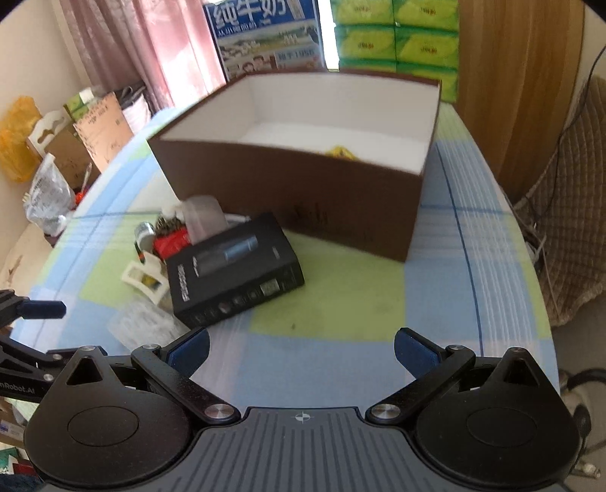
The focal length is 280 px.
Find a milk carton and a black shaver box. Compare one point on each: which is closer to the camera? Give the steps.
Milk carton: pixel (265, 42), depth ≈ 45.8 cm
Black shaver box: pixel (235, 269), depth ≈ 26.0 cm
Compare the depths: 26.0 < 45.8
Closer to the camera: black shaver box
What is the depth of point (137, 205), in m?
0.435
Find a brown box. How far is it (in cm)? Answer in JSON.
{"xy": [303, 197], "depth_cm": 27.6}
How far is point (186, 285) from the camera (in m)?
0.257
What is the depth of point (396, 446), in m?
0.045
